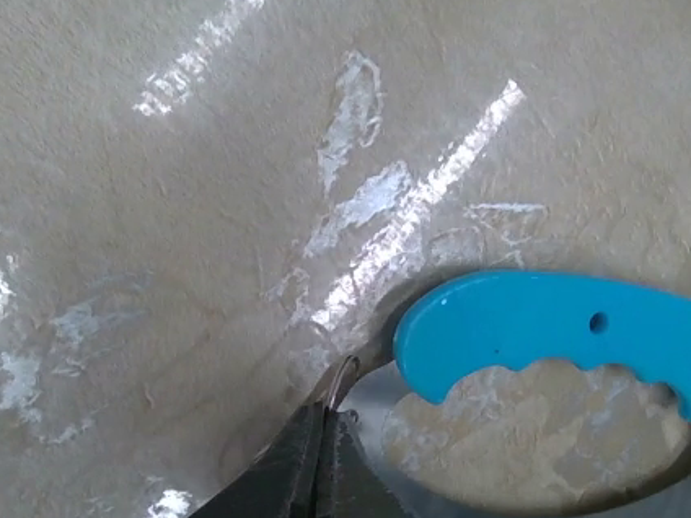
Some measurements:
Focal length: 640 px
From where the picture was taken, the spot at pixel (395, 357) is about 0.16 metres away.
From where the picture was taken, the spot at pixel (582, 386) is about 0.19 metres away.
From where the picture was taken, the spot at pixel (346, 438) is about 0.12 metres away.
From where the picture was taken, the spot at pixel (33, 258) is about 0.14 metres away.
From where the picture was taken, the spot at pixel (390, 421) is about 0.17 metres away.
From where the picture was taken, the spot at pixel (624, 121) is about 0.18 metres away.
